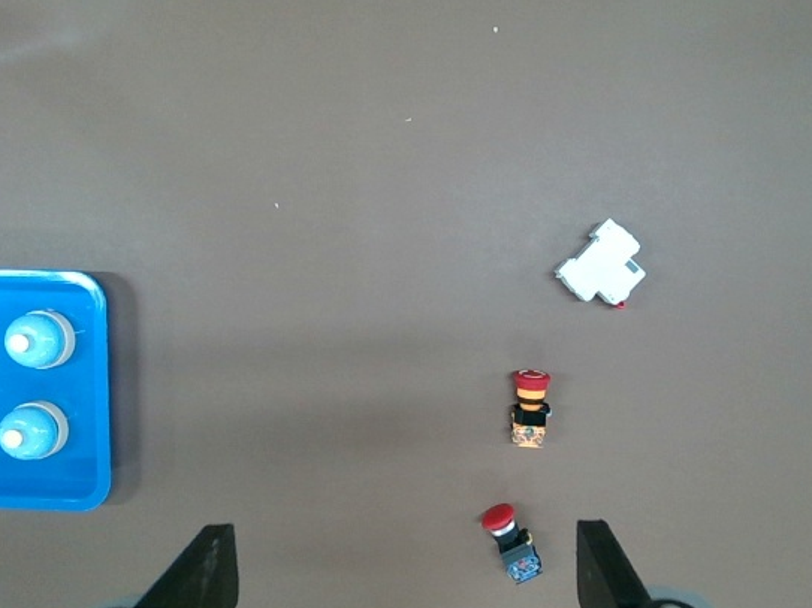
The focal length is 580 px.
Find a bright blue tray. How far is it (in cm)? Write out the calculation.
Position in the image: (71, 480)
Opposite edges: (36, 271), (36, 508)
Span in pixels = 508 - 271 = 237 px
Actual span ~ 26.1 cm
Distance from the camera = focal length * actual span / span in pixels = 580 * 26.1 / 237 = 63.9 cm
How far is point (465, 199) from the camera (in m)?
0.611
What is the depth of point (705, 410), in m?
0.618
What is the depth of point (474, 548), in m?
0.644
